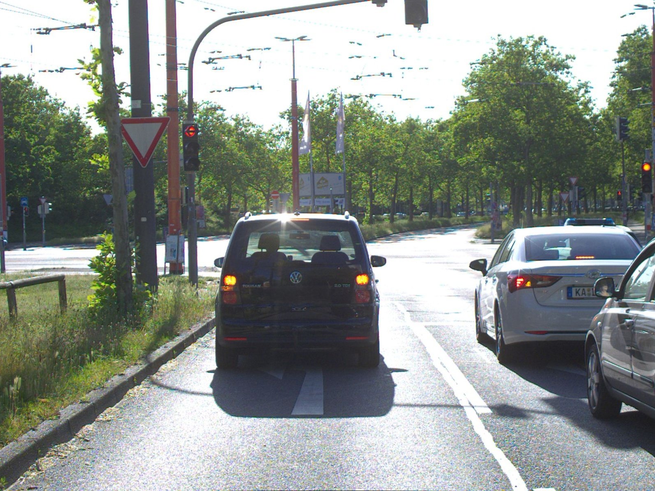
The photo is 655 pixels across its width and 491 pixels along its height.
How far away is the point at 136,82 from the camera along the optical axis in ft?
61.5

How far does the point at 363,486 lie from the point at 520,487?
905 mm

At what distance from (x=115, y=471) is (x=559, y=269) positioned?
271 inches

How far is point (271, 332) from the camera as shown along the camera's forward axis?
14121 mm

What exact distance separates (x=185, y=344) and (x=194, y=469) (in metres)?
7.64

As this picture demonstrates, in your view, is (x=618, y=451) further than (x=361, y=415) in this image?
No

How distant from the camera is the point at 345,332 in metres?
14.1

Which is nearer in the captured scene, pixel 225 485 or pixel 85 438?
pixel 225 485

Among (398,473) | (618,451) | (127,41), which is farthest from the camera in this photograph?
(127,41)

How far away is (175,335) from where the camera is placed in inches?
680

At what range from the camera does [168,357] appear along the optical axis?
48.5ft

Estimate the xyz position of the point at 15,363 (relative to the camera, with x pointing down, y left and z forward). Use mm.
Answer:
(978, 2601, 11701)

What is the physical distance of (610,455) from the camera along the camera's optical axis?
9.31 m

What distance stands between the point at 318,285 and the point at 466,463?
202 inches

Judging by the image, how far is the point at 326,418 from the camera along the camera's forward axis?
1113 centimetres

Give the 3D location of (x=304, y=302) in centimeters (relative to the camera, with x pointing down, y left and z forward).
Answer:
(57, 23, 1409)

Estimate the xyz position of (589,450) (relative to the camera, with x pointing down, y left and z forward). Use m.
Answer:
(1.37, -1.77, 9.46)

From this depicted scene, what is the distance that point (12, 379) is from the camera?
37.1ft

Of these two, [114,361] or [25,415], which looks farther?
[114,361]

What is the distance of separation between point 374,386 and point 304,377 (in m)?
1.06

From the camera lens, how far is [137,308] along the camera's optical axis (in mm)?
18369

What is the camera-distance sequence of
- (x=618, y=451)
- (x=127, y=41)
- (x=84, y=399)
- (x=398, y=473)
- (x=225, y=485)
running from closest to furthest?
1. (x=225, y=485)
2. (x=398, y=473)
3. (x=618, y=451)
4. (x=84, y=399)
5. (x=127, y=41)

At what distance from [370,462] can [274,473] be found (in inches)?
26.9
